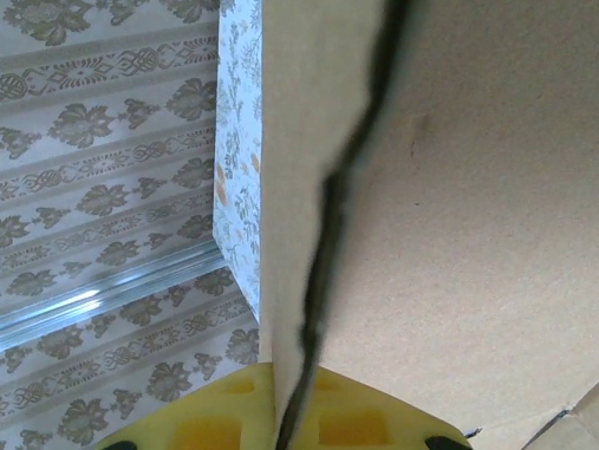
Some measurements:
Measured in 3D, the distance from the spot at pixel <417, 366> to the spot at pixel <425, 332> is 0.8 inches.
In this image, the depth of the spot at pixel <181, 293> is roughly 32.0 inches.
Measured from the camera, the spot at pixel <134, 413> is 27.3 inches away.
